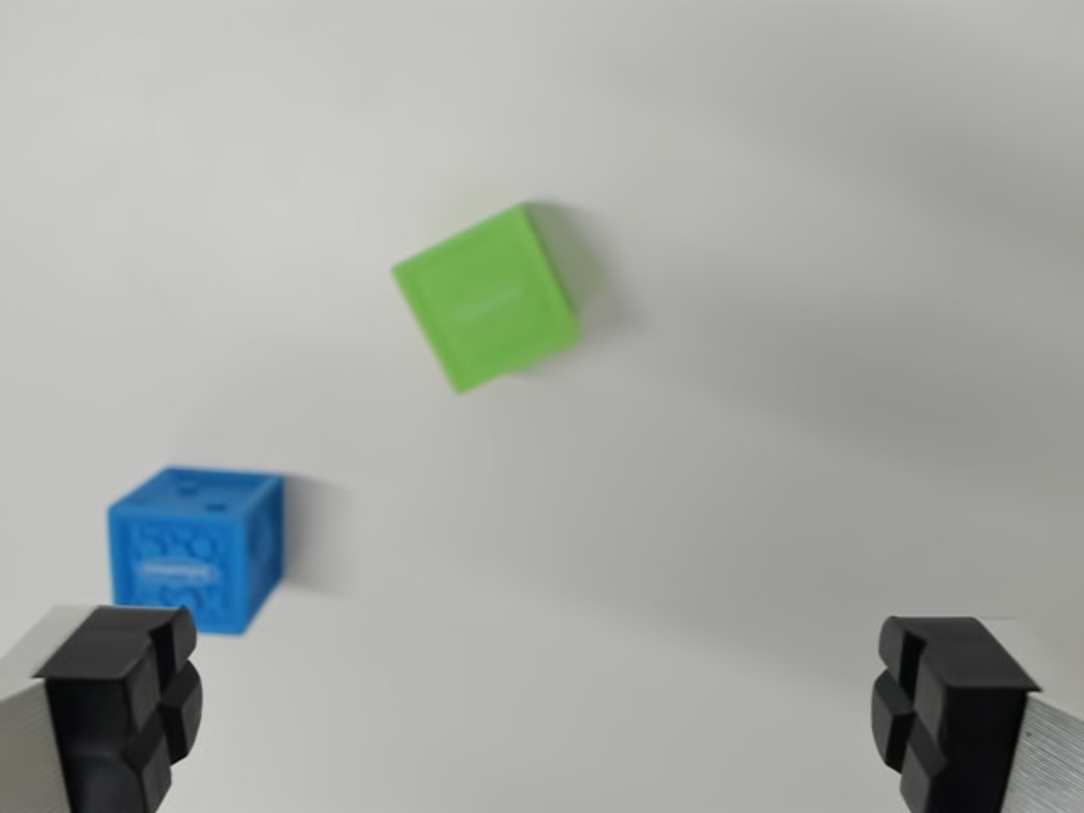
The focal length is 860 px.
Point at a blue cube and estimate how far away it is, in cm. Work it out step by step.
Pixel: (197, 534)
Edge pixels: (111, 548), (282, 552)
Span in the image = sqrt((282 - 111)^2 + (552 - 548)^2) = 171 px
Physical span: about 7.0 cm
Distance = focal length * physical span / span in the image = 860 * 7.0 / 171 = 35.2 cm
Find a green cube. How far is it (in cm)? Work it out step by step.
Pixel: (483, 292)
Edge pixels: (458, 235), (521, 368)
Span in the image = sqrt((521 - 458)^2 + (368 - 235)^2) = 147 px
Physical span: about 5.5 cm
Distance = focal length * physical span / span in the image = 860 * 5.5 / 147 = 32.2 cm
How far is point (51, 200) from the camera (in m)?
0.366
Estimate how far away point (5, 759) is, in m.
0.083
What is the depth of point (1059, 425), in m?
0.386
